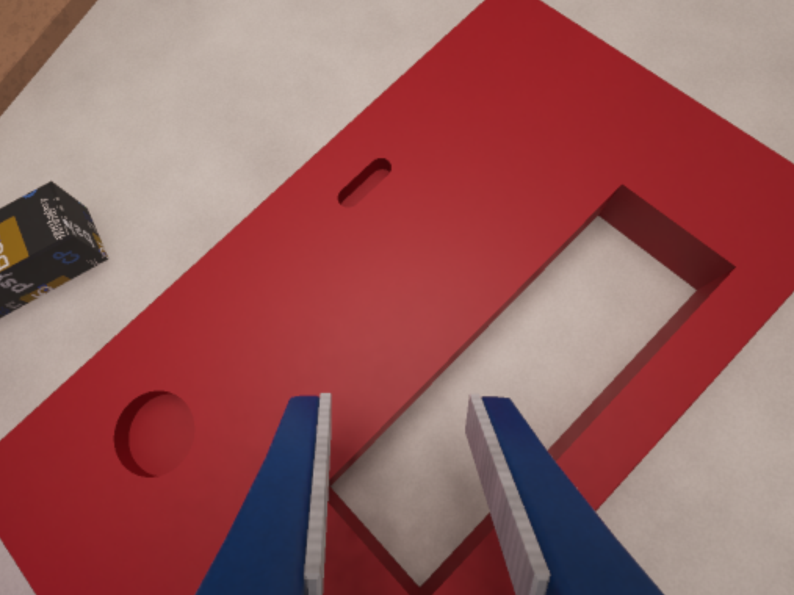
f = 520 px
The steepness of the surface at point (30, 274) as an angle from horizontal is 90 deg.
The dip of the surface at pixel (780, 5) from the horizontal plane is 0 deg.
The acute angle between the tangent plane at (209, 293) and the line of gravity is 90 deg.
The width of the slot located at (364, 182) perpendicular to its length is 6 millimeters.
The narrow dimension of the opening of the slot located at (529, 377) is 33 millimeters.
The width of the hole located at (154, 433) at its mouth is 21 millimeters.
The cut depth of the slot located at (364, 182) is 6 millimeters.
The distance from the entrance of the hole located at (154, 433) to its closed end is 7 millimeters.
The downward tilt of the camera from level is 73 deg.
